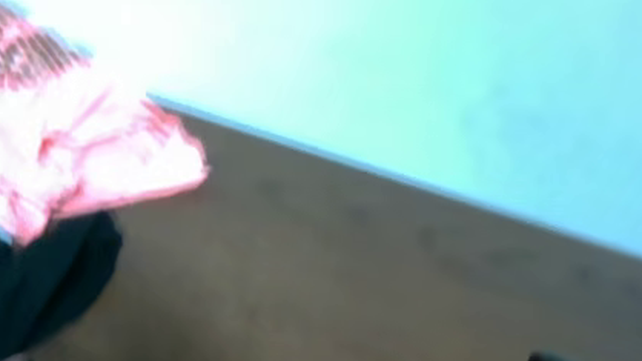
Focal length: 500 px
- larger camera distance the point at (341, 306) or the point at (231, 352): the point at (341, 306)
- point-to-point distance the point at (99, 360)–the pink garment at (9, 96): 299 millimeters
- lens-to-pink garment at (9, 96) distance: 487 millimeters
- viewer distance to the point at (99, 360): 360 millimeters
